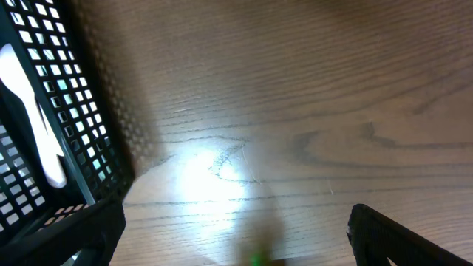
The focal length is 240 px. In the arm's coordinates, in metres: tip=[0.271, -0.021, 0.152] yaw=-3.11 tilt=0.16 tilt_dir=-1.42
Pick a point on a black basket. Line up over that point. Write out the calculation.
Black basket: at (40, 32)
Going straight down, the gripper lands at: (238, 123)
Offset right in the image ~ -0.153 m
Offset up in the image ~ 0.084 m
Image right, in the arm's axes = (cos(yaw), sin(yaw)) = (cos(-3.11), sin(-3.11)) = (-1.000, -0.032)
Image up, in the arm's axes = (-sin(yaw), cos(yaw)) = (0.032, -1.000)
Move = offset right * image right + offset up * image up = -0.153 * (-1.000, -0.032) + 0.084 * (0.032, -1.000) = (0.156, -0.079) m
Target = tip + move = (0.271, -0.021) + (0.156, -0.079) = (0.427, -0.100) m
Distance to move = sqrt(0.156**2 + (-0.079)**2) = 0.175 m
Lined up already (within 0.02 m)? 0.175 >= 0.02, so no
